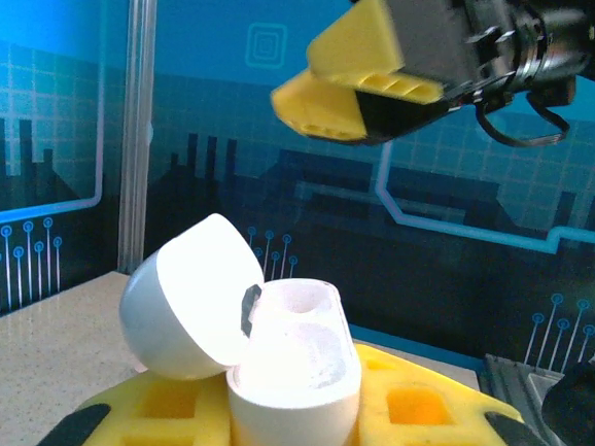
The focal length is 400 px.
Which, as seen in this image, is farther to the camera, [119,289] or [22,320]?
[119,289]

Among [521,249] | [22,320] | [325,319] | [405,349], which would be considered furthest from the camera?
[405,349]

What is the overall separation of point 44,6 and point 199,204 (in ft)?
1.343

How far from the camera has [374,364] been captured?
7.8cm

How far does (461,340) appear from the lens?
70.3 centimetres

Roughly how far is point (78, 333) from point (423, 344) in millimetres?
571

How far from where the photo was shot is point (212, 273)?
7.3 centimetres

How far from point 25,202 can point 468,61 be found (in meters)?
0.683

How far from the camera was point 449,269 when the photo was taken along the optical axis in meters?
0.690

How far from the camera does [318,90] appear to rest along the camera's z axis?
9.58 inches

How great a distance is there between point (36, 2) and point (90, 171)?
0.281 m

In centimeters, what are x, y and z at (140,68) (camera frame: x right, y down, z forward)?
(-30.6, -30.1, 76.9)

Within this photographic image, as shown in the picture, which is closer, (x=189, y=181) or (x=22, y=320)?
(x=22, y=320)

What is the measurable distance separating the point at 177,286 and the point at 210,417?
2.1 cm

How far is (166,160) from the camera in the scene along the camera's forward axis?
32.15 inches

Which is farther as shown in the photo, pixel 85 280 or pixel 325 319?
pixel 85 280

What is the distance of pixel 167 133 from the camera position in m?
0.804

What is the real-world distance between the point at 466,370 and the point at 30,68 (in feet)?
2.699

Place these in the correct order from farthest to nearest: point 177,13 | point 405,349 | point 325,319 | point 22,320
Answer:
point 177,13 → point 405,349 → point 22,320 → point 325,319

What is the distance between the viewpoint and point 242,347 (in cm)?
6.6

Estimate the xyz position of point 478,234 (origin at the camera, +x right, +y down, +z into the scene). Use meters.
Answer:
(0.299, 0.019, 0.667)

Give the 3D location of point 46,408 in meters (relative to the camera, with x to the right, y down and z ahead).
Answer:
(-0.278, 0.206, 0.436)

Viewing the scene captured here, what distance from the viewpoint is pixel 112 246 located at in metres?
0.838
